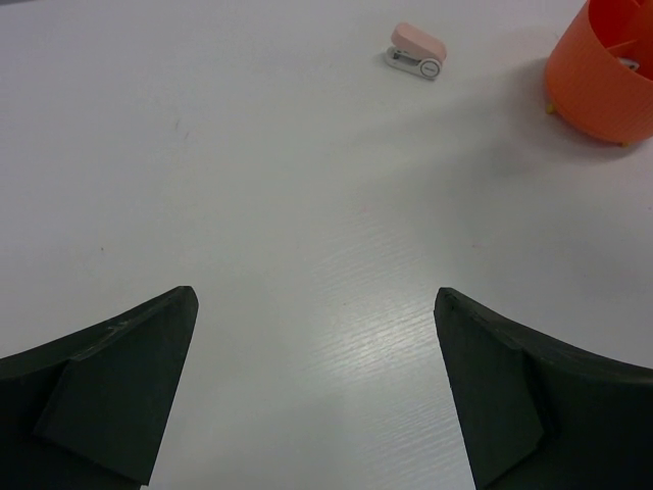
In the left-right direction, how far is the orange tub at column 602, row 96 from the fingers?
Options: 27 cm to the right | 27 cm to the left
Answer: 27 cm to the right
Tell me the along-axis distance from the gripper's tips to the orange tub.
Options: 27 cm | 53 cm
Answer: 27 cm
